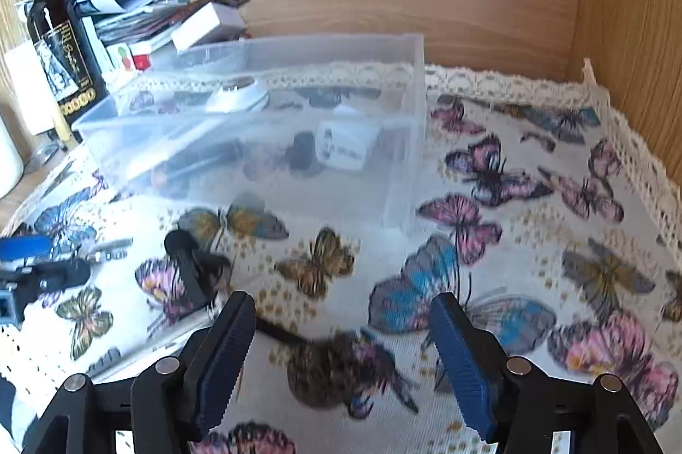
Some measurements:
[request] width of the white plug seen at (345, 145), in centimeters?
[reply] 3.0 cm
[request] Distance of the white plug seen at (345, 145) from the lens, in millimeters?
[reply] 163 mm
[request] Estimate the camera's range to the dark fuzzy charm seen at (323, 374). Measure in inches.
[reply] 5.4 in
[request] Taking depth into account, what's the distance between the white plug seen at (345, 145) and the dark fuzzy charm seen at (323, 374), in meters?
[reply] 0.109 m
